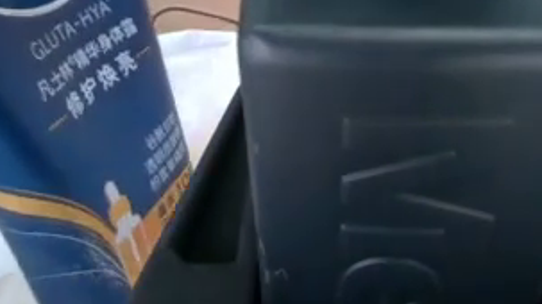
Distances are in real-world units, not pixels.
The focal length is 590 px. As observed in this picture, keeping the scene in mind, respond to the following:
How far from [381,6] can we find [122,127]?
0.420 ft

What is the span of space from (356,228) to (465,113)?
18 mm

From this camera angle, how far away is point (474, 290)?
6.9 cm

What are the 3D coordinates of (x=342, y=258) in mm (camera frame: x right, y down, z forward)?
(8, 12, 68)

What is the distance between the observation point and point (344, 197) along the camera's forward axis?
0.203 ft

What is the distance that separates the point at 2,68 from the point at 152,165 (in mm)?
55

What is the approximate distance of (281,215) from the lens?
64 millimetres

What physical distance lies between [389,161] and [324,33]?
1.5 centimetres

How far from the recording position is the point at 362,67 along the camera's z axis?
0.05 metres

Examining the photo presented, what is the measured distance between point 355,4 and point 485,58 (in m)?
0.01

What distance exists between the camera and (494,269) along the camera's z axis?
6.7cm

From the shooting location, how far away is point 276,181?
6.2 centimetres

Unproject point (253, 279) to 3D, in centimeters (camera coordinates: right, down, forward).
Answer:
(-0.2, 1.7, 7.9)

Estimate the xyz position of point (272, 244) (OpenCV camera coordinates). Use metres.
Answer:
(0.000, 0.010, 0.068)

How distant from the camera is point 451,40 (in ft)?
0.17

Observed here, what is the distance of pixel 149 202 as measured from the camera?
0.599 ft

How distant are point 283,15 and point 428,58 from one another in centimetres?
1.4

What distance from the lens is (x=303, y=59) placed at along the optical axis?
0.05 meters
